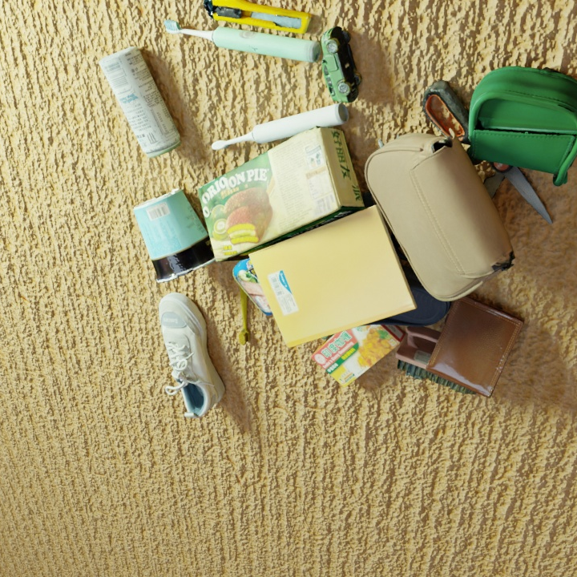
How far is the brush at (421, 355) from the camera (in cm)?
107.4
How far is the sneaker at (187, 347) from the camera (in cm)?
129.7
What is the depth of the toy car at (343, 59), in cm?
89.9
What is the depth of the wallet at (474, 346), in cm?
102.4
